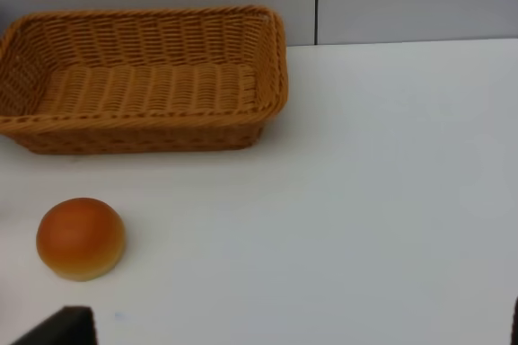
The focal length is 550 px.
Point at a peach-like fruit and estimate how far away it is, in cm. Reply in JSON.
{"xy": [82, 237], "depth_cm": 42.5}
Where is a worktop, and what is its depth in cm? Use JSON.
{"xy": [404, 197], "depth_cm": 51.0}
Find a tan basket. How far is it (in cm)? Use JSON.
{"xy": [144, 79], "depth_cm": 63.1}
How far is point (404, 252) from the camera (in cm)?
46.8
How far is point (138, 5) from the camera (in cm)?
63.5
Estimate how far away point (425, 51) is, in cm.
66.9
